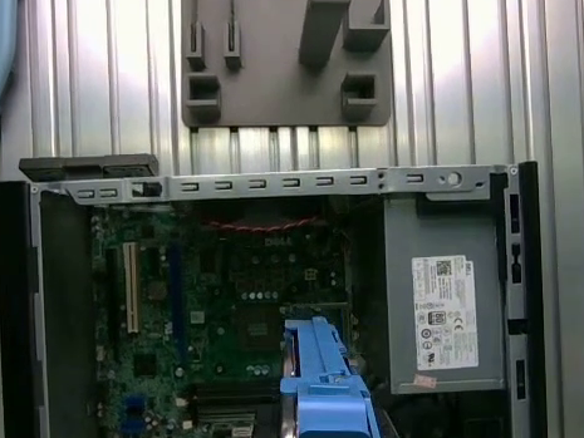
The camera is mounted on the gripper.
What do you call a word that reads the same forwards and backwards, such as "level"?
A palindrome
Distance, the grey power supply box at pixel 443,298 to the grey fixture plate at pixel 286,35? A rough figure will do.
roughly 31 centimetres
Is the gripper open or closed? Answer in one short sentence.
It's hard to tell from this view whether the gripper is open or closed.
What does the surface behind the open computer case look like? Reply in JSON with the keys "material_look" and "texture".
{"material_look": "silvery metal", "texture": "long parallel grooves"}
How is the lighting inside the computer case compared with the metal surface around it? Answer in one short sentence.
The inside of the case is much darker than the bright, shiny metal surface.
